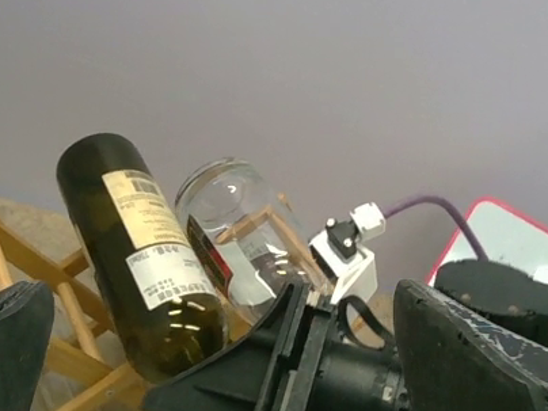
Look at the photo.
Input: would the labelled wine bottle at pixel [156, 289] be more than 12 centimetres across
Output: no
